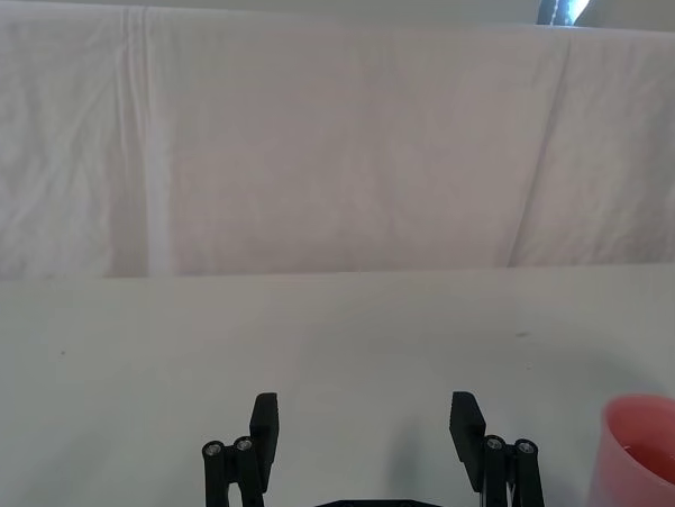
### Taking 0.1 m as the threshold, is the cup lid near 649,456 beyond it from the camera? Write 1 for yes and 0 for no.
1

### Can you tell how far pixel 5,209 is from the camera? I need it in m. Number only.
0.547

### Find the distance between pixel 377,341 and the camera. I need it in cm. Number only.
44.8

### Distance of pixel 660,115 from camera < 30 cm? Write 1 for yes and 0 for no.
0

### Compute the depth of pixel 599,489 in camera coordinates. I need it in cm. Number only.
23.4

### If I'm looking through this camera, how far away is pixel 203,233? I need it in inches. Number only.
23.4

